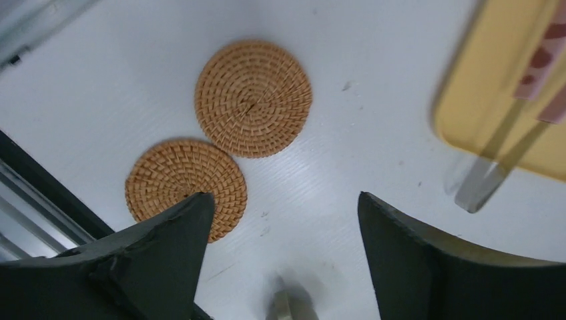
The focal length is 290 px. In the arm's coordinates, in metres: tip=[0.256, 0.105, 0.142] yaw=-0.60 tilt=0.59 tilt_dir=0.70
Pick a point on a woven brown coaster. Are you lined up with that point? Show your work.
Woven brown coaster: at (252, 91)
Spot straight below the gripper: (262, 143)
Offset right in the image ≈ -0.008 m
Offset up in the image ≈ 0.045 m
Image right, in the arm's axes = (cos(yaw), sin(yaw)) = (cos(-0.60), sin(-0.60)) = (0.825, -0.565)
Image up, in the arm's axes = (-sin(yaw), cos(yaw)) = (0.565, 0.825)
Move = offset right * image right + offset up * image up = -0.008 * (0.825, -0.565) + 0.045 * (0.565, 0.825) = (0.019, 0.042) m
Goal = tip + move = (0.256, 0.105) + (0.019, 0.042) = (0.275, 0.147) m
Length of the move = sqrt(0.019^2 + 0.042^2) = 0.046 m
Lined up (within 0.02 m)? 0.046 >= 0.02, so no
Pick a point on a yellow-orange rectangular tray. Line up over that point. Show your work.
Yellow-orange rectangular tray: at (476, 99)
Spot straight below the gripper: (262, 143)
Offset right in the image ≈ 0.209 m
Offset up in the image ≈ 0.036 m
Image right, in the arm's axes = (cos(yaw), sin(yaw)) = (cos(-0.60), sin(-0.60)) = (0.825, -0.565)
Image up, in the arm's axes = (-sin(yaw), cos(yaw)) = (0.565, 0.825)
Move = offset right * image right + offset up * image up = 0.209 * (0.825, -0.565) + 0.036 * (0.565, 0.825) = (0.193, -0.088) m
Goal = tip + move = (0.256, 0.105) + (0.193, -0.088) = (0.449, 0.017) m
Length of the move = sqrt(0.193^2 + (-0.088)^2) = 0.212 m
Lined up to begin with (within 0.02 m)? 0.212 >= 0.02, so no
